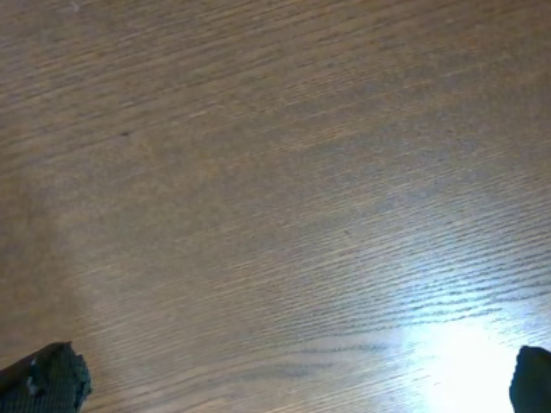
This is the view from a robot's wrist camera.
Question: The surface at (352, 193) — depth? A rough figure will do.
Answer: 26 centimetres.

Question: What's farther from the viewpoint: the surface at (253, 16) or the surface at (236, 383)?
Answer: The surface at (236, 383).

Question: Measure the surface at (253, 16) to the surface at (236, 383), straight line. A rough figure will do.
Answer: 21 centimetres.

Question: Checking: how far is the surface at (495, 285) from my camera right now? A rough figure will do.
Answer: 27 centimetres.

